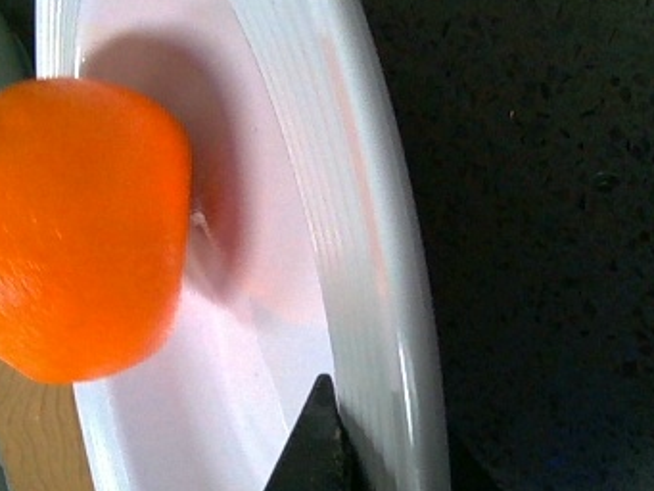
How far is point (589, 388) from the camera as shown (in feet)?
0.426

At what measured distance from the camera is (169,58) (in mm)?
176

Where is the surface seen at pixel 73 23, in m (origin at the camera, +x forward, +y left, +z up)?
(0.196, 0.067, 0.059)

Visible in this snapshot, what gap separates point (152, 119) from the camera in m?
0.159

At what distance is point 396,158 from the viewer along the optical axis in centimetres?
6.4

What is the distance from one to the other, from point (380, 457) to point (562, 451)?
75 millimetres

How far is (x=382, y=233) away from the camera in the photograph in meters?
0.064

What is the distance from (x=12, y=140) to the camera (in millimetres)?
148

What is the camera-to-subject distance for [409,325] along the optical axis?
6.5 centimetres

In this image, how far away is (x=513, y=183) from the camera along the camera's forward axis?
130mm

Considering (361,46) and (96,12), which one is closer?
(361,46)

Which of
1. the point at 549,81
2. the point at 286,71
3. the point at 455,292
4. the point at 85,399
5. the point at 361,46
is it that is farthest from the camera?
the point at 85,399

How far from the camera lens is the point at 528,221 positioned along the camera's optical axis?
0.426 feet

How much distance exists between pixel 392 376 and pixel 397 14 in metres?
0.090

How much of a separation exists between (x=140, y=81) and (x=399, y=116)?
0.252 feet

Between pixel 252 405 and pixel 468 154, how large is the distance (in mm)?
87

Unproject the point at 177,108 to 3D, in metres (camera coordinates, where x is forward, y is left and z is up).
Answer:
(0.182, 0.036, 0.033)

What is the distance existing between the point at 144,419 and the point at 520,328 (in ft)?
0.397

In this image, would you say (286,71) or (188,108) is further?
(188,108)

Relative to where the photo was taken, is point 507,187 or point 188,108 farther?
point 188,108

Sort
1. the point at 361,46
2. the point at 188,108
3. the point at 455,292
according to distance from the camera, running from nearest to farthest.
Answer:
the point at 361,46 < the point at 455,292 < the point at 188,108

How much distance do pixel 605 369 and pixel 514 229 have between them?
0.088ft

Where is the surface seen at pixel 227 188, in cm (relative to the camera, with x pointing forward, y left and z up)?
(17.8, 2.3, 1.3)
